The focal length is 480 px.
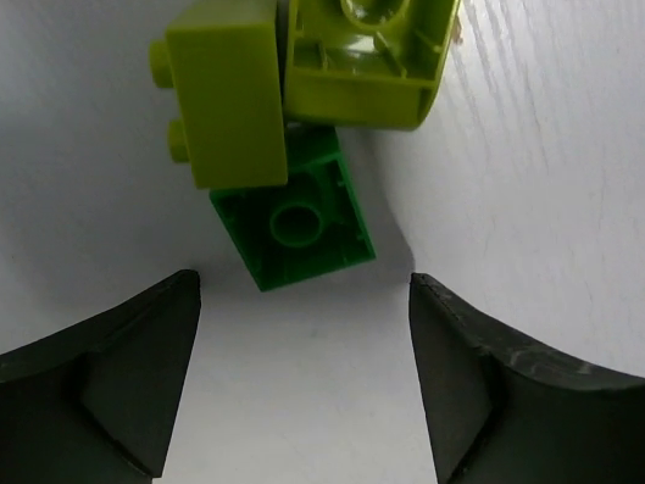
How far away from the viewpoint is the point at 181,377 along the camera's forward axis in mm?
132

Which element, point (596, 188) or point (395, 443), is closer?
point (596, 188)

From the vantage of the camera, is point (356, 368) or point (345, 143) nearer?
point (345, 143)

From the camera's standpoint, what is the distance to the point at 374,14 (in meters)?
0.09

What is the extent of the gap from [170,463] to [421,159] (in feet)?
0.56

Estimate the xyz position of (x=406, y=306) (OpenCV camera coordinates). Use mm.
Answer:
(29, 22, 165)

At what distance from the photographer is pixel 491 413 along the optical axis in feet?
0.25

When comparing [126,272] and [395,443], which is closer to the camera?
[126,272]

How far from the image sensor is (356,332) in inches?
6.71

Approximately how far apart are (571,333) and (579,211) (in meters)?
0.06

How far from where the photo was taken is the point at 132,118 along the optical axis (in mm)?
120

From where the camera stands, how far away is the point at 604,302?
0.17 m

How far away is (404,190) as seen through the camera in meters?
0.14

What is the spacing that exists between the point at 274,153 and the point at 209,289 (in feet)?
0.24

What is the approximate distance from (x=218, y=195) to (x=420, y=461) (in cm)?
17.4

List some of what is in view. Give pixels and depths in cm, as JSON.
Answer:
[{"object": "dark green brick", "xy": [294, 226], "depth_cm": 11.8}]

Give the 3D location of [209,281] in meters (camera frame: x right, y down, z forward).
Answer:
(-0.036, 0.012, 0.152)

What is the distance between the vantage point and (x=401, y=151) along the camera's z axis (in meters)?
0.13
